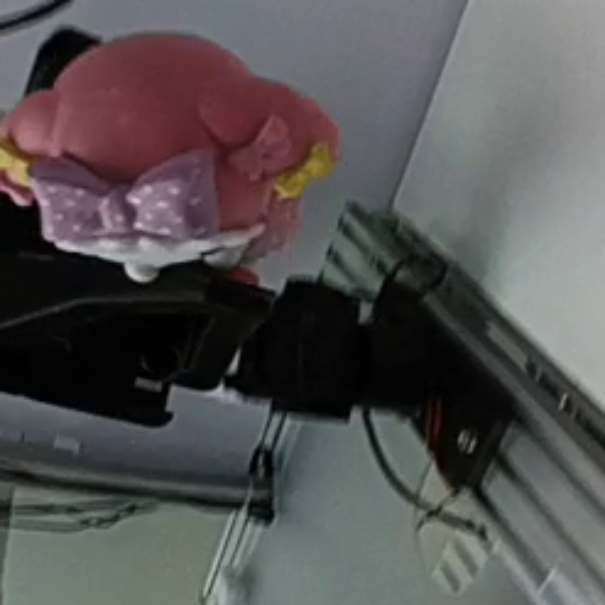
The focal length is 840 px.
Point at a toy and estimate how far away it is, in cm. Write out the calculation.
Pixel: (162, 157)
Edges: (102, 255), (223, 50)
Apparent size = √((223 − 102)² + (255 − 50)²) = 238 px
Real size ≈ 3.8 cm
Depth = focal length × real size ÷ apparent size = 840 × 3.8 ÷ 238 = 13.4 cm
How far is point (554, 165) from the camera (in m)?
0.541
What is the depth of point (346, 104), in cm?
70.5
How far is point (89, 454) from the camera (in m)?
0.769
